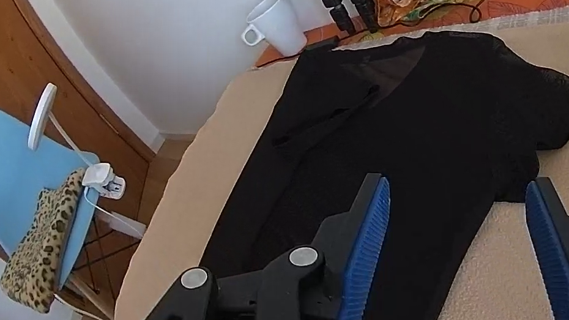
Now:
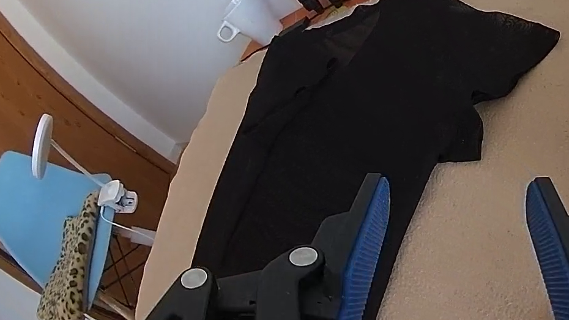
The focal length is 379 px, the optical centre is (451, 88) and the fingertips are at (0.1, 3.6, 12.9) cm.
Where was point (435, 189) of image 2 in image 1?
[490, 225]
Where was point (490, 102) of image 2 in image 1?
[545, 152]
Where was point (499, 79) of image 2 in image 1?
[552, 132]
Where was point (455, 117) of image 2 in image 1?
[510, 160]
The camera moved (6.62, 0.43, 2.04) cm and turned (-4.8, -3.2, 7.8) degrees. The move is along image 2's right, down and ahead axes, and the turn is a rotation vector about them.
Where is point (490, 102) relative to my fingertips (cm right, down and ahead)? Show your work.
Match in image 1: (545, 152)
Lens distortion: small
Without the rotation = (545, 152) rotated by (4.8, 3.2, -7.8) degrees = (573, 106)
Disparity in x = 573 - 490 = 83 px
Pixels from centre = 573 - 451 = 122 px
Depth = (focal length * move right - pixels from centre * move ahead) / disparity = (379 * 6.62 - 122 * 2.04) / 83 = (2508.98 - 248.88) / 83 = 2260.1 / 83 = 27.2 cm
Right of the camera = (x - centre x) * depth / focal length = (490 - 451) * 27.2 / 379 = 2.8 cm
Down from the camera = (y - centre y) * depth / focal length = (102 - 88) * 27.2 / 379 = 1.0 cm
Offset = (right, down, depth) - fingertips = (2.8, 1.0, 27.2) - (0.1, 3.6, 12.9) = (2.7, -2.6, 14.3) cm
If I closed now, would that point be between the fingertips? no
